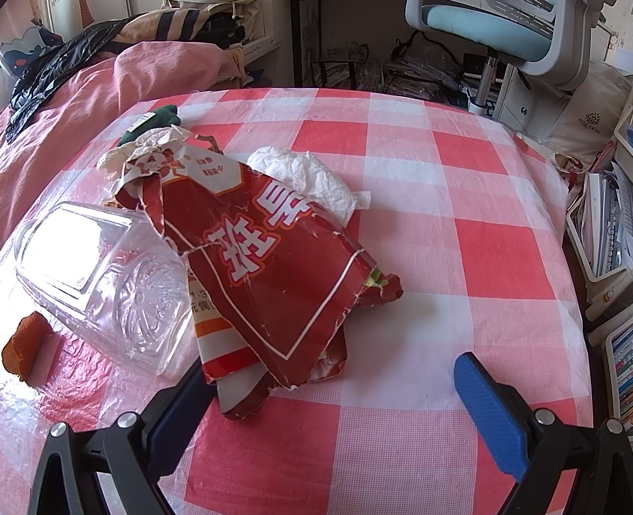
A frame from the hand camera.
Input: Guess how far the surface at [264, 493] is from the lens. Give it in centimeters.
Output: 7.7cm.
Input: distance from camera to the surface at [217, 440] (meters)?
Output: 0.090m.
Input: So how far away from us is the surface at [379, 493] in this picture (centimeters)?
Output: 7.5cm.
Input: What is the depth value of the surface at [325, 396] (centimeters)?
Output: 10.1cm.
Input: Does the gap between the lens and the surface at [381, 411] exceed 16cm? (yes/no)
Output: No.
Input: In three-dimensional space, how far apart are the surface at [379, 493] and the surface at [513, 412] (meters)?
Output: 0.055m.
